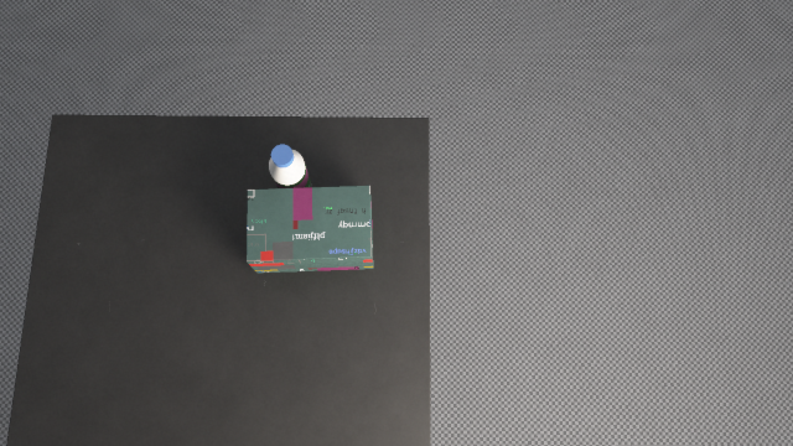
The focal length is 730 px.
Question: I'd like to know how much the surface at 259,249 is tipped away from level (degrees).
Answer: 0°

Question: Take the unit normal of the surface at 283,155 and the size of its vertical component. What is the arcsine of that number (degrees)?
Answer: 89°

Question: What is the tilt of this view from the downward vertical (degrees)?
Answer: 15°

